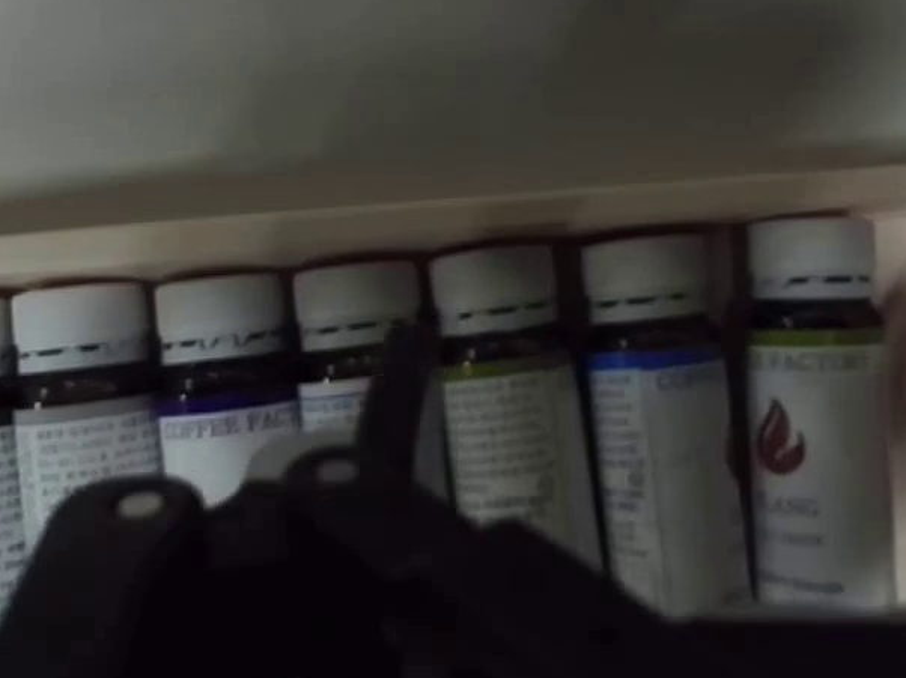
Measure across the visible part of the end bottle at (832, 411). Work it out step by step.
True size ≈ 2.5 cm
Endpoints: (747, 413), (891, 411)
Size in the image = √((891 − 747)² + (413 − 411)²) = 144 px
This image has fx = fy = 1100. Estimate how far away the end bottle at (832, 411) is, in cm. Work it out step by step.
Distance = focal length × true size ÷ size in the image = 1100 × 2.5 ÷ 144 = 19.1 cm
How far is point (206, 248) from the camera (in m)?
0.187
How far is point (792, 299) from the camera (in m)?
0.188
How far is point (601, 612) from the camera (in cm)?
8.8
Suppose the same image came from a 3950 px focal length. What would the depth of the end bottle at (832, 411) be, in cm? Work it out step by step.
Distance = focal length × true size ÷ size in the image = 3950 × 2.5 ÷ 144 = 68.6 cm
